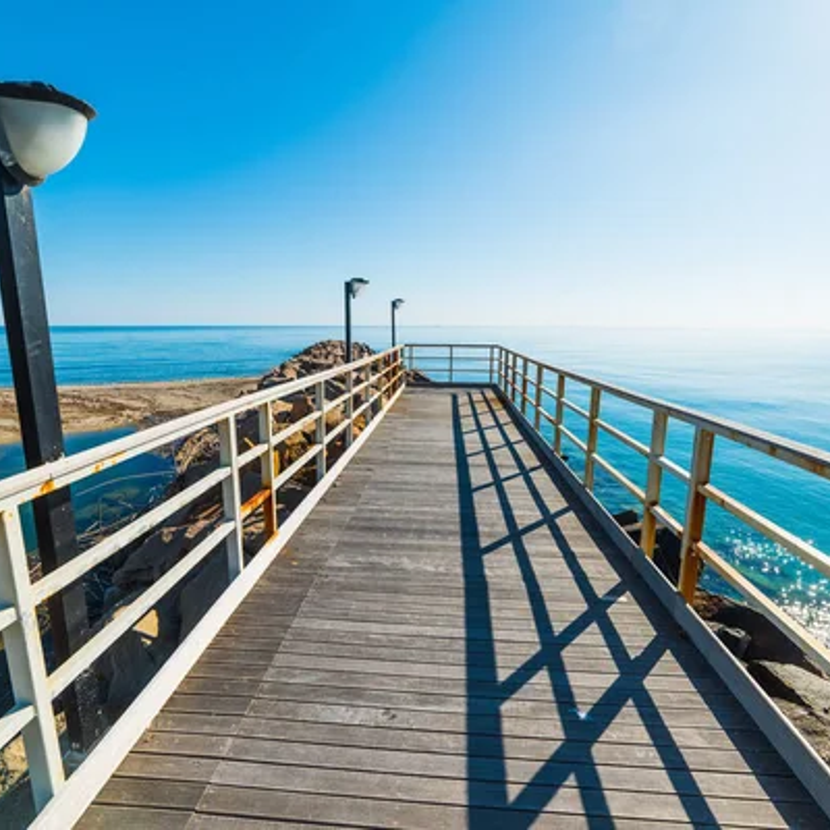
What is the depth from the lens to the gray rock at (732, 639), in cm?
380.0
